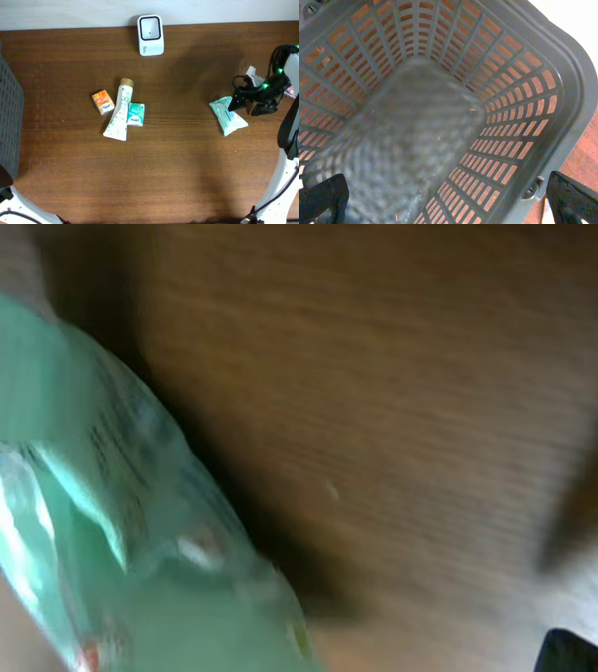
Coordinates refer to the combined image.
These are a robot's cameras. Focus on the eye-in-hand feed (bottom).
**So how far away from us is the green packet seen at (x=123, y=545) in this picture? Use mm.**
Roughly 100mm.

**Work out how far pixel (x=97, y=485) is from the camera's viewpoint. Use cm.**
Roughly 9.7cm.

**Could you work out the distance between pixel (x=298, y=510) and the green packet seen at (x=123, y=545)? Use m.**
Roughly 0.041m.

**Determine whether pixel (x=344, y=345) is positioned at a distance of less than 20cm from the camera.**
Yes.

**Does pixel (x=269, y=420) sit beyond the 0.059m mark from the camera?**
Yes.

